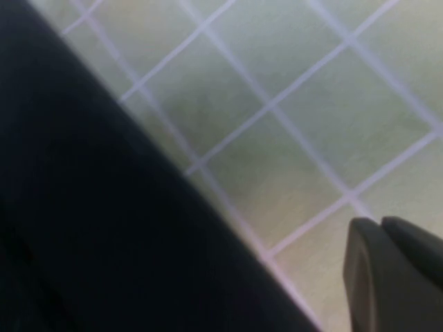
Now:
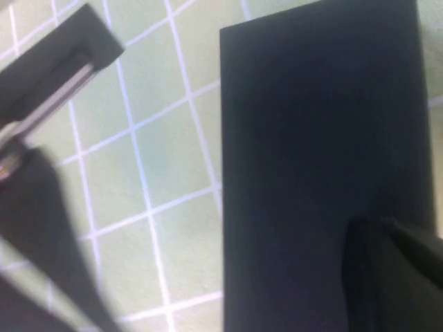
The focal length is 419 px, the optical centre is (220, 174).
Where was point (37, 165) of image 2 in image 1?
out of view
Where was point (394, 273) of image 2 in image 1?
on the gripper
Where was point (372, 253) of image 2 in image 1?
on the gripper
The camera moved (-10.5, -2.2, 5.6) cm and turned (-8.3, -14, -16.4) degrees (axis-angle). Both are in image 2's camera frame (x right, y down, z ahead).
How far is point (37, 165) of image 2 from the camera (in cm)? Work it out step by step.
In image 1: out of view, so can't triangulate
Depth by eye ≈ 12.9 cm
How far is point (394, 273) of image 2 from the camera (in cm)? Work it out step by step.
In image 1: it moves with the camera, so can't triangulate
Depth by eye ≈ 6.9 cm
